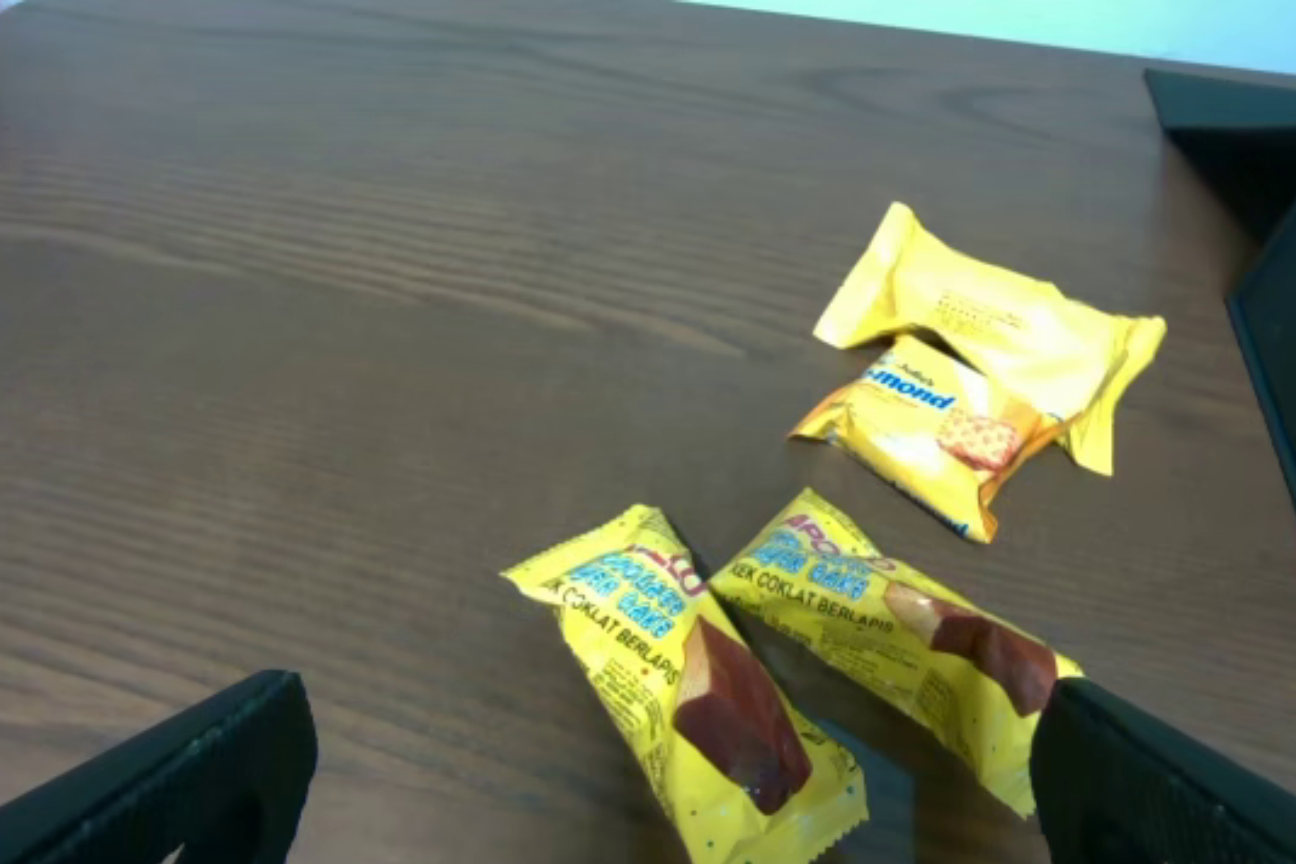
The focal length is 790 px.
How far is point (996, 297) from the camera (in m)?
0.29
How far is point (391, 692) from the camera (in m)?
0.22
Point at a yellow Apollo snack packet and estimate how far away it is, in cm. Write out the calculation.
Position in the image: (1064, 350)
Opposite edges: (850, 273), (1121, 392)
Size in pixels = sqrt((1121 - 850)**2 + (392 - 273)**2) = 296 px
Physical size ~ 11.0 cm
Distance from the camera = focal length * physical size / size in pixels = 790 * 11.0 / 296 = 29.4 cm
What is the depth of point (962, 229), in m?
0.38
